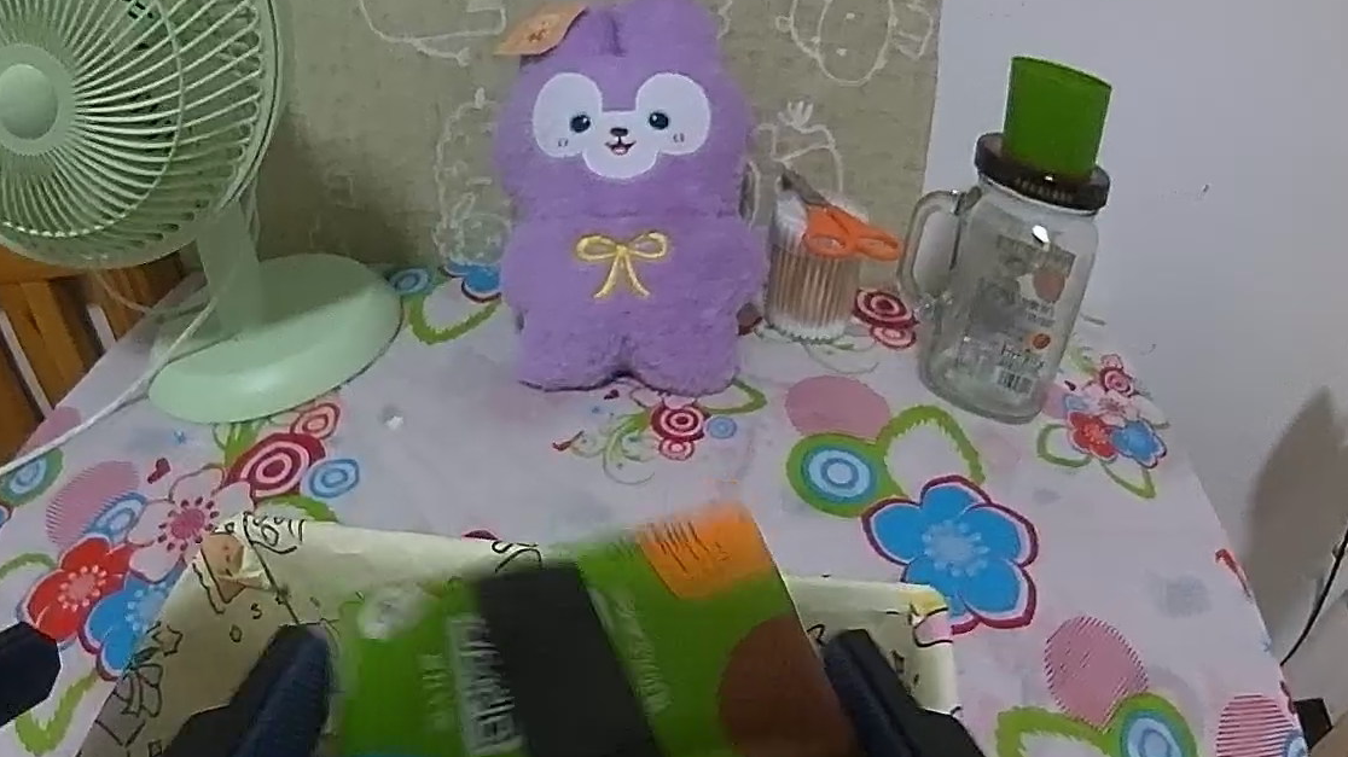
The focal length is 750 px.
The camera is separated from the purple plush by 35.3cm.
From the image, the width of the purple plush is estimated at 11.7cm.
